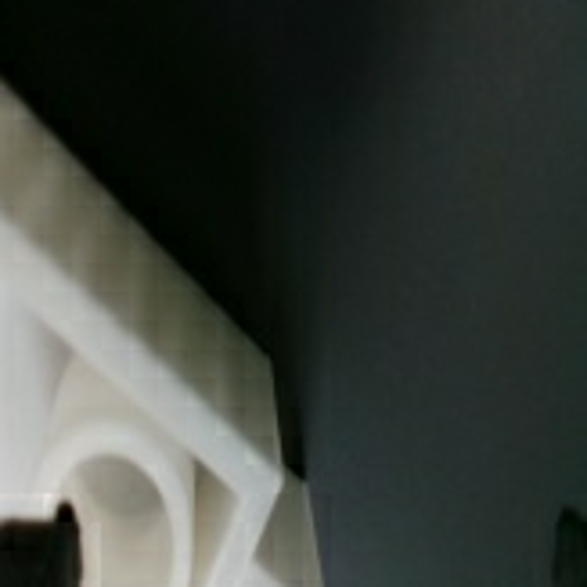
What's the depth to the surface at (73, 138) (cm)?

12.3 cm.

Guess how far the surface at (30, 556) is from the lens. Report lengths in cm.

7.4 cm.

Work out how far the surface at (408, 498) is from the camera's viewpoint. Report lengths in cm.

15.6 cm.

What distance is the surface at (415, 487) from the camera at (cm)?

15.6 cm.

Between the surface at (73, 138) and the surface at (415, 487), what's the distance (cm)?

10.0 cm.

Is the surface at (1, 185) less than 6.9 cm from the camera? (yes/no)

No.

